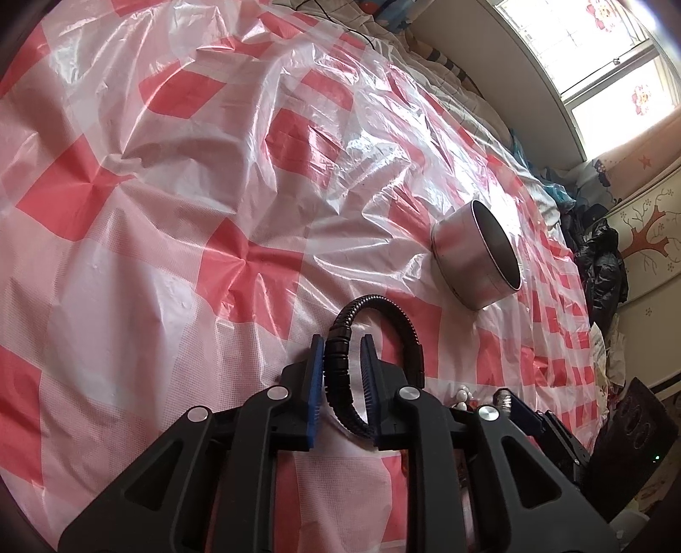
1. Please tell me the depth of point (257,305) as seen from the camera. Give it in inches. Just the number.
4.7
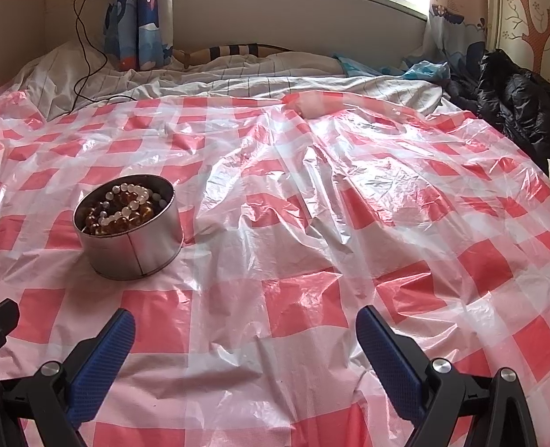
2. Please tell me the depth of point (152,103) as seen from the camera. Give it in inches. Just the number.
21.8
